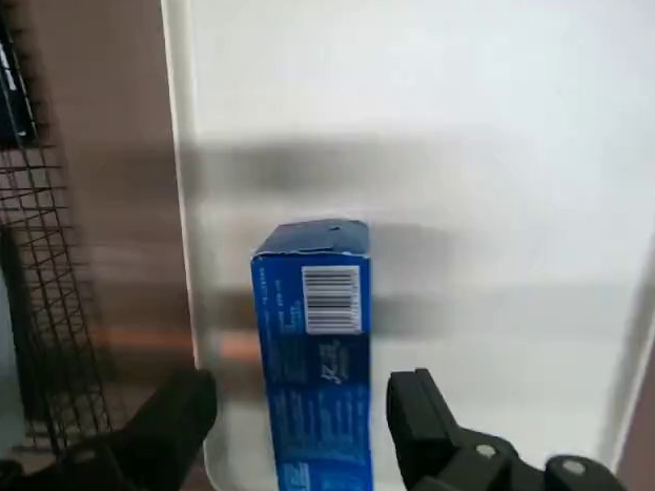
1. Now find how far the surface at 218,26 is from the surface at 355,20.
Approximately 2.9 inches.
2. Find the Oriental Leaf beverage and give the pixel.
I don't see any Oriental Leaf beverage in this image.
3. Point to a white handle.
There isn't a white handle in this view.
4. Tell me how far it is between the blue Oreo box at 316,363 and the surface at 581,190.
Best guess: 6.5 inches.
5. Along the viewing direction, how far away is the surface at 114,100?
About 9.2 inches.
